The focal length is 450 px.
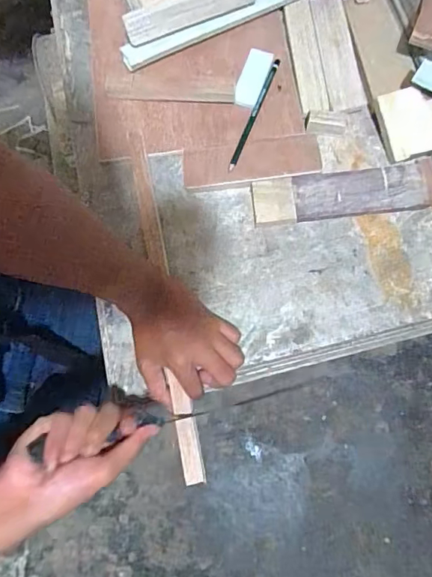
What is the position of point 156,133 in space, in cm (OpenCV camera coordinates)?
(-7.0, -18.6, 52.1)

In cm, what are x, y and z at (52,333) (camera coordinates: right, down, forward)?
(-20.9, 5.4, 59.2)

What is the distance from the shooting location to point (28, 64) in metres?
1.431

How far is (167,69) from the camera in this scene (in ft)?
1.732

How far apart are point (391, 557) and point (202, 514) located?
18.49 inches

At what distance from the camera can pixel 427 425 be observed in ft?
3.885

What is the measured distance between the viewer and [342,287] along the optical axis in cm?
48.3

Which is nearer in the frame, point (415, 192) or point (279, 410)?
point (415, 192)

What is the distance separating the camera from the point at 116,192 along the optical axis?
527 millimetres

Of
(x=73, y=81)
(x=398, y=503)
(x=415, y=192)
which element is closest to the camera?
(x=415, y=192)

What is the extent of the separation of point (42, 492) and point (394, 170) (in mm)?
455

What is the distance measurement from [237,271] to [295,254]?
67 millimetres

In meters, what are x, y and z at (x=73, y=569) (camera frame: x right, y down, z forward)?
(-0.345, 0.680, 1.192)

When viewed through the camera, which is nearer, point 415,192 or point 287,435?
point 415,192

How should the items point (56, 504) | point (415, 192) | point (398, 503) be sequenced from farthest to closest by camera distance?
1. point (398, 503)
2. point (415, 192)
3. point (56, 504)

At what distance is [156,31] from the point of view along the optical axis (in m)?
0.512

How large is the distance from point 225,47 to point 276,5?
0.087 meters

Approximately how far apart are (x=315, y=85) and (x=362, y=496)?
41.23 inches

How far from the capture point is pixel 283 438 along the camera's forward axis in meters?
1.220

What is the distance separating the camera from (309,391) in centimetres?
122.0

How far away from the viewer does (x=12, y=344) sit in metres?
0.522

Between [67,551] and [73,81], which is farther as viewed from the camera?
[67,551]

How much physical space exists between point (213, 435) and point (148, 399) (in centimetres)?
79.5
